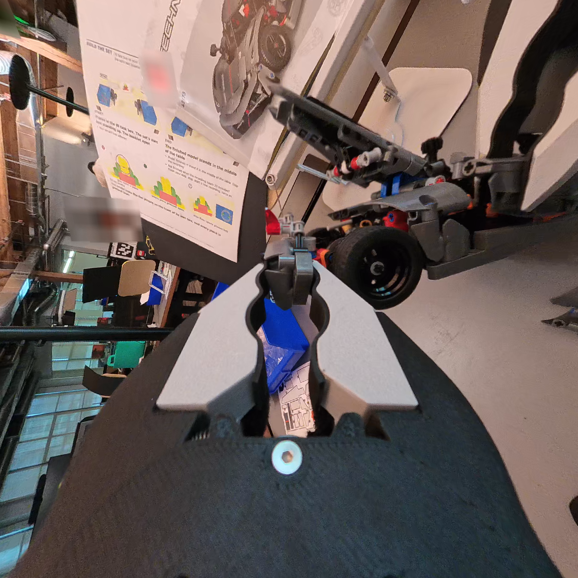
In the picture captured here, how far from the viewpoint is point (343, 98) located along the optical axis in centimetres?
47.5

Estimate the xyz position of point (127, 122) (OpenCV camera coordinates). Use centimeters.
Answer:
(-23.8, -24.5, 35.8)

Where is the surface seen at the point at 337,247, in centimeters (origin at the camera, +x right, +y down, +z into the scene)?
(2.8, -2.5, 14.2)

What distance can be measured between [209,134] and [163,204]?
16.7 cm

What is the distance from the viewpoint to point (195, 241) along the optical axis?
437mm

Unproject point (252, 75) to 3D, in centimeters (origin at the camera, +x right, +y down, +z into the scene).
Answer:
(-3.9, -22.9, 25.9)

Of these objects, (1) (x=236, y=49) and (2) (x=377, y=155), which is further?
(1) (x=236, y=49)

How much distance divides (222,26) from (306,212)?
32.1 centimetres

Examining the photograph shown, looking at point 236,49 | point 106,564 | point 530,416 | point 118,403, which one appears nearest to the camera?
point 106,564

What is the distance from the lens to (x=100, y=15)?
304 mm

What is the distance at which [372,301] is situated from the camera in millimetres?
138

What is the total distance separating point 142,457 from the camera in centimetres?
5.2

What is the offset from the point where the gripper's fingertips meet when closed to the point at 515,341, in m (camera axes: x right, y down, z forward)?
(0.223, 0.067, 0.087)

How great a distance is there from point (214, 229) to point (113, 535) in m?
0.397

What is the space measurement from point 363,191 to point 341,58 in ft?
0.635

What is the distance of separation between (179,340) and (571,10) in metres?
0.215

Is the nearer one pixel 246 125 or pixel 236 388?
pixel 236 388

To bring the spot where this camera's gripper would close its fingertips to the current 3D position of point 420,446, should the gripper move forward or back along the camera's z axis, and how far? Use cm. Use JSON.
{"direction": "back", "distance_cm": 9.7}

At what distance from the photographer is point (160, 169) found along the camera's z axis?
37.6cm

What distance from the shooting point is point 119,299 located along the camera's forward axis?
2856 mm

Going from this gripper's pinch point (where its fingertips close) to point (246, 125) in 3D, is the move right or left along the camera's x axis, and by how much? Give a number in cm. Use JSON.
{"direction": "left", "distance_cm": 5.0}

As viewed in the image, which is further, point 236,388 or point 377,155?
point 377,155

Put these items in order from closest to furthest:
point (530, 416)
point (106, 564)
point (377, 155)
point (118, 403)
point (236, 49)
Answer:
point (106, 564) → point (118, 403) → point (377, 155) → point (530, 416) → point (236, 49)

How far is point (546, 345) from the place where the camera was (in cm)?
22.2

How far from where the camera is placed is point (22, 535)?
4444 mm

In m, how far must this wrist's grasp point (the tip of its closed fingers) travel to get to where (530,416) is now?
0.271

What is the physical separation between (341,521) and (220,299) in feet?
0.257
